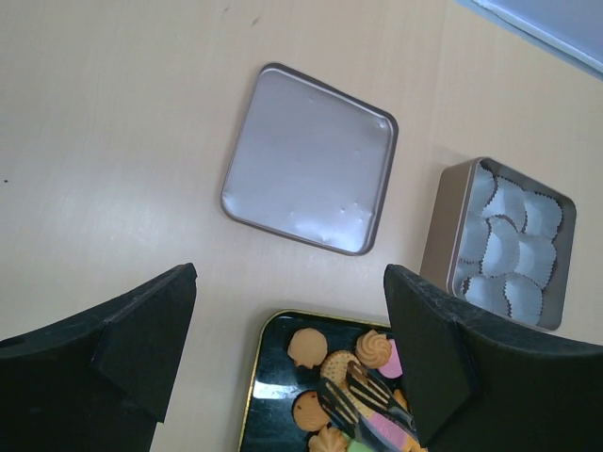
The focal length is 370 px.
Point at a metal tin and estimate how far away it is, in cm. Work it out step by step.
Pixel: (308, 174)
Opposite edges: (239, 137), (386, 181)
Span in pixels = sqrt((386 - 239)**2 + (181 - 137)**2) = 153 px
Real span ~ 18.6 cm
Distance from the camera = focal length * real span / span in pixels = 370 * 18.6 / 153 = 45.0 cm
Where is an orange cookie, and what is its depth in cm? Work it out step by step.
Pixel: (306, 350)
Opposite edges: (304, 365), (312, 328)
Span in pixels = sqrt((312 - 304)**2 + (365 - 328)**2) = 38 px
Real span ~ 3.9 cm
Distance from the camera = focal length * real span / span in pixels = 370 * 3.9 / 38 = 38.0 cm
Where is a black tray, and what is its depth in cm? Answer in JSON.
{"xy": [268, 428], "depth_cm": 38.4}
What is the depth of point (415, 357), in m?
0.113
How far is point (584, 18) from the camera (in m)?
0.545
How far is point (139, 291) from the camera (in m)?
0.112
